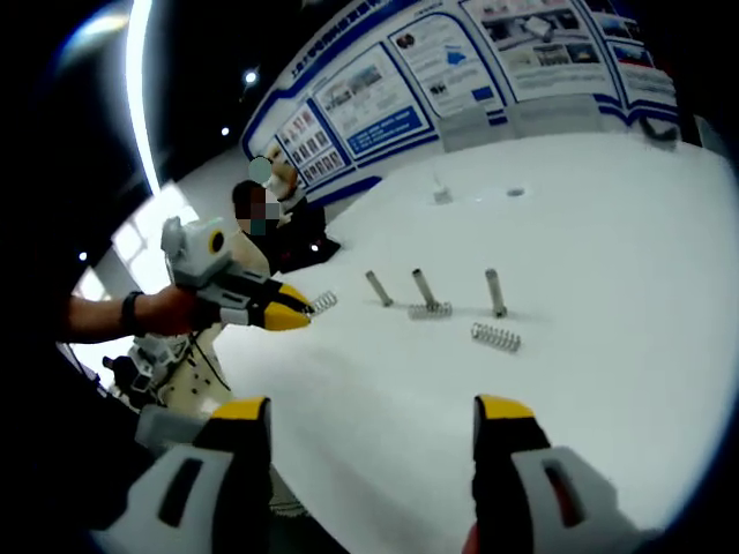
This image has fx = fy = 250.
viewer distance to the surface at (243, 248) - 97.6 cm
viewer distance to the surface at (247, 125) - 313.4 cm
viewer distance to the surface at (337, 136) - 251.4 cm
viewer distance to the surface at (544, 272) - 23.5 cm
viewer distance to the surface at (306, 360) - 33.5 cm
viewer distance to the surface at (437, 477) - 14.0 cm
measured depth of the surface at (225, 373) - 42.7 cm
